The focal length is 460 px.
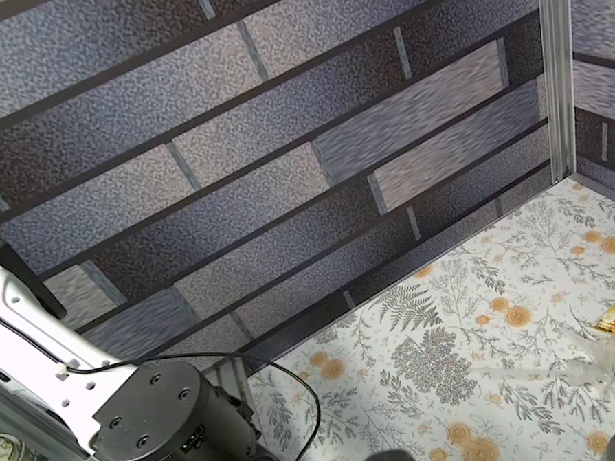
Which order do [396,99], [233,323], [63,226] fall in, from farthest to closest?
[233,323] > [396,99] > [63,226]

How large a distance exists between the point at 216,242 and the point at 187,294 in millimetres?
93

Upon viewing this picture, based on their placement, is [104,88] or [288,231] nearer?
[104,88]

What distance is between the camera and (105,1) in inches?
24.19

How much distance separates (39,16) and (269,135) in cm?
26.8

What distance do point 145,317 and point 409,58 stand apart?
1.810 feet

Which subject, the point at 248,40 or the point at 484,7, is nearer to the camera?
the point at 248,40

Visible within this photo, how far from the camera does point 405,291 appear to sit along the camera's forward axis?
0.796m

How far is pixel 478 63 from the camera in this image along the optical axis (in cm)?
76.6

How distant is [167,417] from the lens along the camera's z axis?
248 millimetres

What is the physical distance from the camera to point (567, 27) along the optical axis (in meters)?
0.753

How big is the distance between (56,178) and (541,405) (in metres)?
0.670

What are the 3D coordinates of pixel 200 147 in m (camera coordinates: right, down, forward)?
(-0.136, -0.100, 0.698)

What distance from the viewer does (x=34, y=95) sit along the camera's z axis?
632 millimetres

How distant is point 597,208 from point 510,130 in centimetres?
20.9

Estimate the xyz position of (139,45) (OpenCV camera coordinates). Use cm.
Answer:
(-18.7, -19.8, 63.8)

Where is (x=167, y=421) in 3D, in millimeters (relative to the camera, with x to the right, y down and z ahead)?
(-69, 92, 246)

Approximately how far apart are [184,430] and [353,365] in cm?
50.8

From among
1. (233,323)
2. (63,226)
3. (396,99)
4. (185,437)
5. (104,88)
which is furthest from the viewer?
(233,323)

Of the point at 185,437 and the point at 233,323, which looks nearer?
the point at 185,437

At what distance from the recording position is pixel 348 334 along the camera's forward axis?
0.777 m

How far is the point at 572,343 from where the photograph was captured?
0.571m

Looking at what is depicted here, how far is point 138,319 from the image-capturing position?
0.774m
